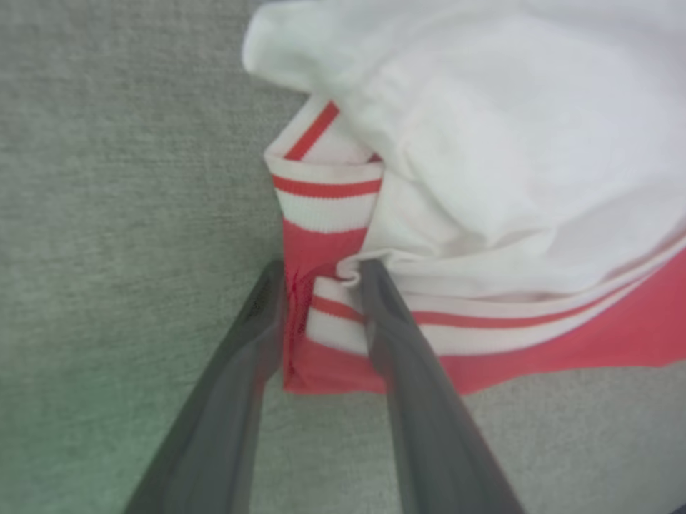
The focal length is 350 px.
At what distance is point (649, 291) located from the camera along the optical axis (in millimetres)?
146

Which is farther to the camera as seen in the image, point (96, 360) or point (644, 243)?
point (644, 243)

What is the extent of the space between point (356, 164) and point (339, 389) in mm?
68

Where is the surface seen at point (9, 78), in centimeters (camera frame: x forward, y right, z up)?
(6.9, -7.1, 3.8)

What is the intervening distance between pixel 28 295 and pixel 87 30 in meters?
0.062

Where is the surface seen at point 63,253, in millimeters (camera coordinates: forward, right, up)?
(79, -65, 1)

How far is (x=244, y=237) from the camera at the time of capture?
3.53 inches

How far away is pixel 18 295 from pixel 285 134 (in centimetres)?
7.4

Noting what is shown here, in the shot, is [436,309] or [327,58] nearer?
[327,58]

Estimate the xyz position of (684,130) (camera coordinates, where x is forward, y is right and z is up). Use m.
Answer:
(0.128, 0.132, 0.048)

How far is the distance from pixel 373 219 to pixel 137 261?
0.203 ft

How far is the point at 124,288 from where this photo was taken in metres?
0.084

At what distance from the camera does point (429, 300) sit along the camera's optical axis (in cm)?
11.4

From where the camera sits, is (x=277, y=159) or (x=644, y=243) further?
(x=644, y=243)

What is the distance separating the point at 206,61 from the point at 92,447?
0.104 meters

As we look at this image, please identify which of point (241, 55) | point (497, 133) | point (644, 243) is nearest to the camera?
point (241, 55)

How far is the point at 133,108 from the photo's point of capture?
76 millimetres

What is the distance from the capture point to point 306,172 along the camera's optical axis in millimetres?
89

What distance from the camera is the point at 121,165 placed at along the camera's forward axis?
78mm

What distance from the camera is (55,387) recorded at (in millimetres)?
85

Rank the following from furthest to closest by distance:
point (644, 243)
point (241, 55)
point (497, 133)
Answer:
point (644, 243) > point (497, 133) > point (241, 55)

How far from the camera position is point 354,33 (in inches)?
3.31

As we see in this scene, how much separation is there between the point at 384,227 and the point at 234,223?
0.136 feet
